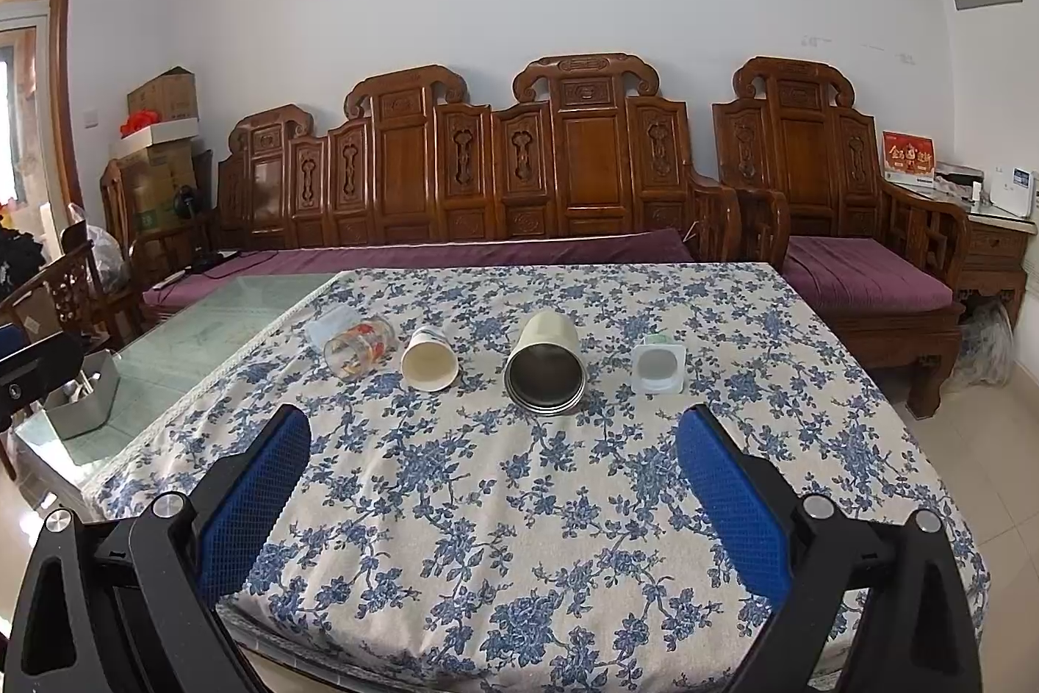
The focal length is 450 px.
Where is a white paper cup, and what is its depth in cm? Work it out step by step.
Location: (428, 361)
Opposite edges: (418, 388), (444, 334)
Span in pixels = √((444 − 418)² + (388 − 334)²) = 60 px
Actual span ≈ 7.8 cm
Distance from the camera = focal length × actual span / span in pixels = 450 × 7.8 / 60 = 58.5 cm
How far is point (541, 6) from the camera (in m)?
1.450
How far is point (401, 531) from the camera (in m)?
0.355
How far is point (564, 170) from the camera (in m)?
1.551
